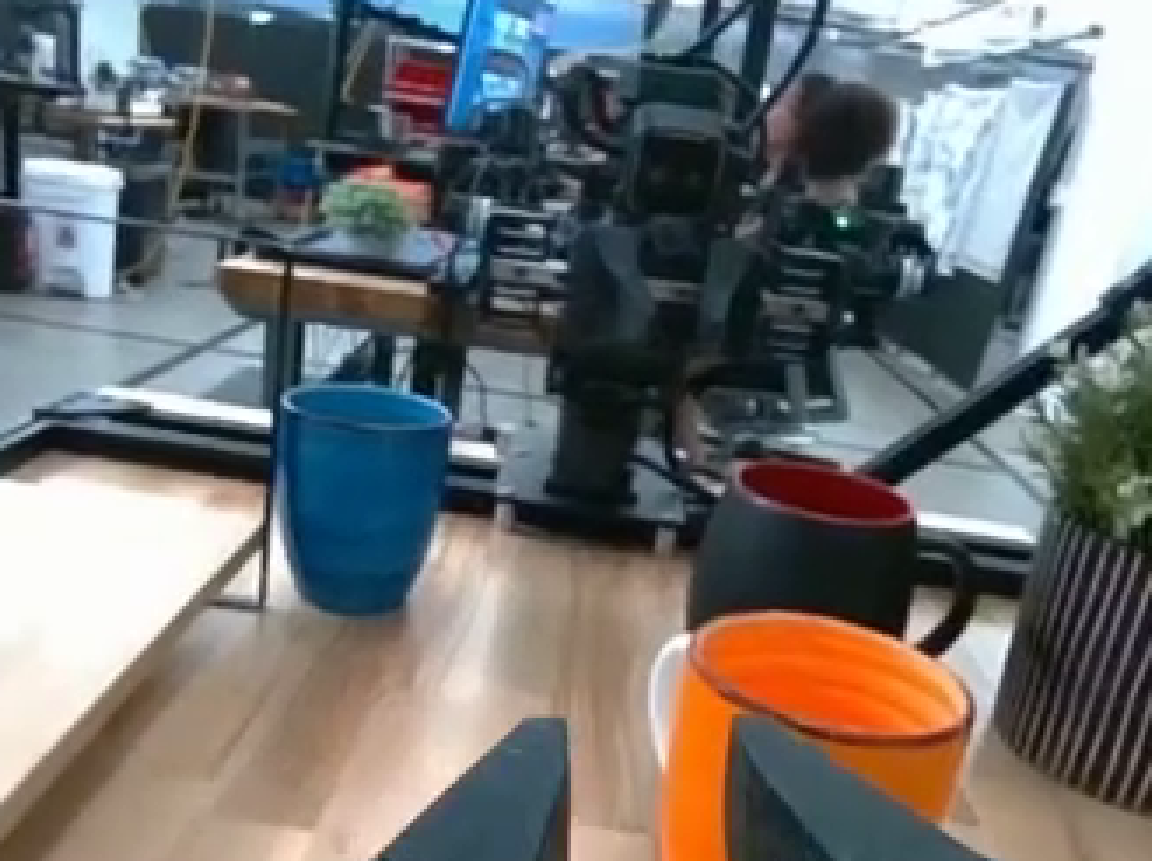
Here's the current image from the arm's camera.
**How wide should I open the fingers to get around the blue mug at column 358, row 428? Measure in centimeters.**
Something like 7.8 cm.

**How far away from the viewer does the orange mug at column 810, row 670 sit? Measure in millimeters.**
Roughly 383 mm from the viewpoint.

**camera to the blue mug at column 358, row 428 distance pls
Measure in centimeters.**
The blue mug at column 358, row 428 sits about 54.4 cm away.

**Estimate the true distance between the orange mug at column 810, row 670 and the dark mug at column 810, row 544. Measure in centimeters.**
11.3 cm or so.

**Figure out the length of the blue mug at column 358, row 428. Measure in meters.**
That's around 0.120 m.

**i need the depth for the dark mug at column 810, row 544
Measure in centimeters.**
48.5 cm.

